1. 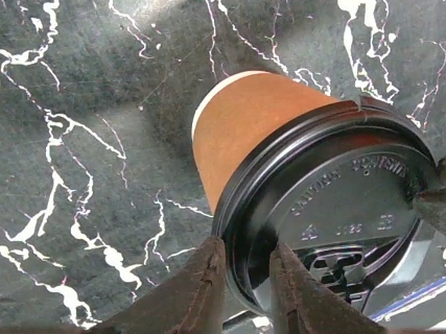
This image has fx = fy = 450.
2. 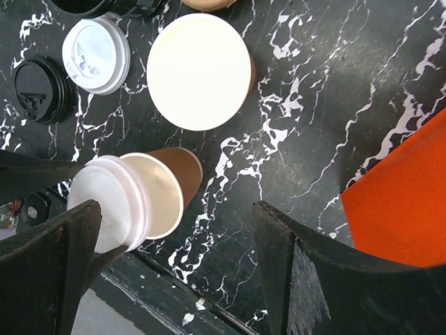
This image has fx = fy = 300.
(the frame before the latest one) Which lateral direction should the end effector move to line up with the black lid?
right
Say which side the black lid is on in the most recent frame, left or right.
left
